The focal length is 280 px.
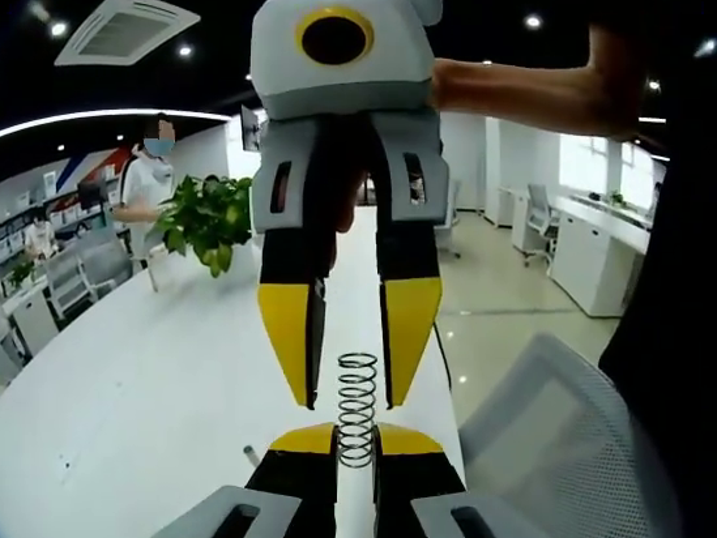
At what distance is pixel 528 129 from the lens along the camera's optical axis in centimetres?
359.3

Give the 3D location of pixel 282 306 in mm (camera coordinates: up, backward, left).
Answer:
(-13, -94, 27)

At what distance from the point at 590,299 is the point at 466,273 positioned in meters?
1.273

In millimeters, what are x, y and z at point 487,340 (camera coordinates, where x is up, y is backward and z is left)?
(-453, -1636, -856)

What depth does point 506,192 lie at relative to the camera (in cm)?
390.3

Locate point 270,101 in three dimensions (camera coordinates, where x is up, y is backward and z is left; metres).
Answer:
(0.075, -0.101, 0.038)

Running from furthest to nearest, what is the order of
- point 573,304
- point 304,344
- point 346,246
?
1. point 573,304
2. point 346,246
3. point 304,344

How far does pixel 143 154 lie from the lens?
1112 mm

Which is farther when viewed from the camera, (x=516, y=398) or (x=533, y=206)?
(x=533, y=206)

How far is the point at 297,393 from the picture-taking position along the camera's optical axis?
0.092 metres

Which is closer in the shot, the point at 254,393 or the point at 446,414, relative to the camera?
the point at 446,414

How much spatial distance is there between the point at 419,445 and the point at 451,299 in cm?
222.6

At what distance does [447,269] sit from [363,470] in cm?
264.8

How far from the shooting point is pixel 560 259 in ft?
7.012

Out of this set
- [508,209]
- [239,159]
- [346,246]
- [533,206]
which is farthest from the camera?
[239,159]

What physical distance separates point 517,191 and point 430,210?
411.0 cm

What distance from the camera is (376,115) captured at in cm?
11.2

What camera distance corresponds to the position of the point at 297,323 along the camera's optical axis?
0.093 meters

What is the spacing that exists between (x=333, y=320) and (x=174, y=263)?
92.4 cm

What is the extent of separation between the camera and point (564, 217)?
202.7 cm

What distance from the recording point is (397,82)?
9.6 cm

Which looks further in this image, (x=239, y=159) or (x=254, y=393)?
(x=239, y=159)

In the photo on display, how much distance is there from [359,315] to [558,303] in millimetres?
2252
